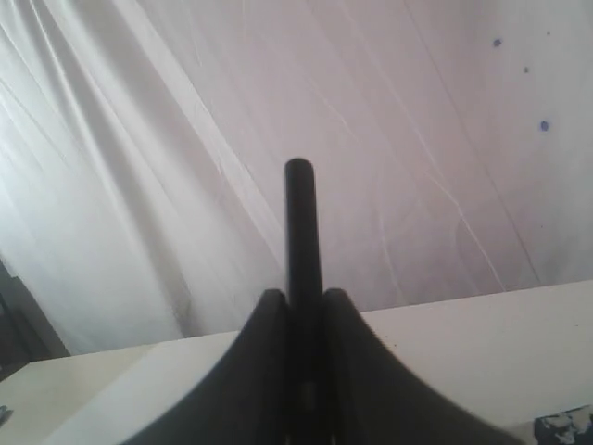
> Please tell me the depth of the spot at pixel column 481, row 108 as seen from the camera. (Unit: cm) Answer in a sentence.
The z-distance from the camera to the spot at pixel column 481, row 108 is 54.3 cm.
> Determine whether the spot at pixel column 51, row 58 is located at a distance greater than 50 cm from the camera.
Yes
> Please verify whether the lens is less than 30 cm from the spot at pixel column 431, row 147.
No
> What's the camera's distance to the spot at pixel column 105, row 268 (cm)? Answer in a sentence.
The spot at pixel column 105, row 268 appears at a camera distance of 133.0 cm.
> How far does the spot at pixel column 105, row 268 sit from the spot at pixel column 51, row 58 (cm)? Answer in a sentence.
The segment joining the spot at pixel column 51, row 58 and the spot at pixel column 105, row 268 has a length of 59.8 cm.
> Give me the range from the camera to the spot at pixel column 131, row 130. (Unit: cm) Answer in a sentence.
The picture puts the spot at pixel column 131, row 130 at a depth of 95.0 cm.
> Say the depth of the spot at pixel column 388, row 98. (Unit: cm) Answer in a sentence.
Relative to the camera, the spot at pixel column 388, row 98 sits at a depth of 60.1 cm.
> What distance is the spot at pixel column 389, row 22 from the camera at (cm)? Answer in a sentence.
Relative to the camera, the spot at pixel column 389, row 22 sits at a depth of 56.0 cm.
